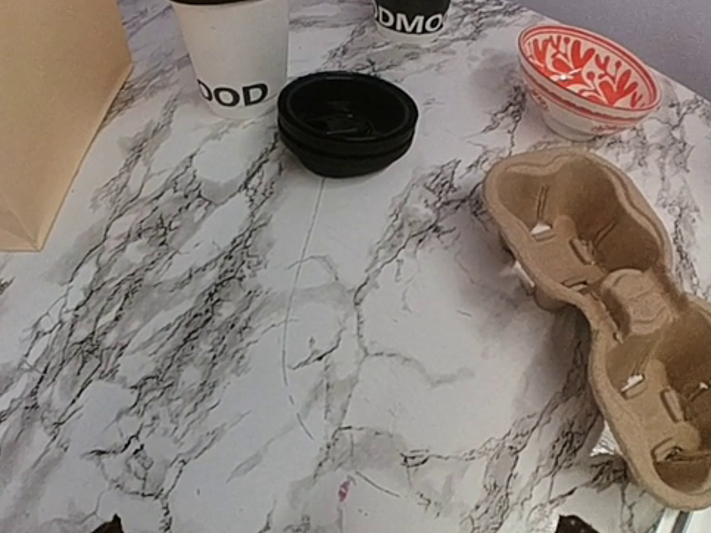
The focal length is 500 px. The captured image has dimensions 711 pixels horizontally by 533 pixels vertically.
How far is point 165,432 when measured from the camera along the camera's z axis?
21.8 centimetres

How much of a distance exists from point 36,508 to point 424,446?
19.5cm

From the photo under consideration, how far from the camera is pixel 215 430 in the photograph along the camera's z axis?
0.220 meters

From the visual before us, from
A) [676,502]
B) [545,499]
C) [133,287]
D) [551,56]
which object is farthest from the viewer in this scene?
[551,56]

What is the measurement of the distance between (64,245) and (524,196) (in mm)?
286

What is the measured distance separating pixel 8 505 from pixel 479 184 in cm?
33.6

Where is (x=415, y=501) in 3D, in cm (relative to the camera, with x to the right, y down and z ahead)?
(2.8, 10.5, 20.5)

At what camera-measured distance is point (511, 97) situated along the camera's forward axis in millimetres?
383

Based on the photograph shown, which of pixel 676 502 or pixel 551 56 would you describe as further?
pixel 551 56

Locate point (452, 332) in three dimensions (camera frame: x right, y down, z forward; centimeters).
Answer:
(5.1, 3.4, 25.6)

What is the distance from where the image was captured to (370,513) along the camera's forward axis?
20.2cm

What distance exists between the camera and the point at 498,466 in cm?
21.5

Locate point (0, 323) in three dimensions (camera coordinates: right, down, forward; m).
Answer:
(-0.214, 0.031, 0.245)

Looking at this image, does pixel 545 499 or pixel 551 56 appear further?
pixel 551 56

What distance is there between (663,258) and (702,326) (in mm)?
43

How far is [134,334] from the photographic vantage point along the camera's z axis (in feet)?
0.811

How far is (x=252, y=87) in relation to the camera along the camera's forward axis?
0.325 meters

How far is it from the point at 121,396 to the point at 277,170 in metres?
0.173

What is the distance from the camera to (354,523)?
0.652 ft

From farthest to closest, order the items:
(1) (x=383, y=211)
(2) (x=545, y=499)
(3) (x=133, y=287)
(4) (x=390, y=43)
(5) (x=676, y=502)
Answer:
(4) (x=390, y=43), (1) (x=383, y=211), (3) (x=133, y=287), (2) (x=545, y=499), (5) (x=676, y=502)

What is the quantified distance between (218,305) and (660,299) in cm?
23.3

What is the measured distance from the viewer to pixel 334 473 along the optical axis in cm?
21.2

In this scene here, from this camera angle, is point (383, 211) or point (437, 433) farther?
point (383, 211)
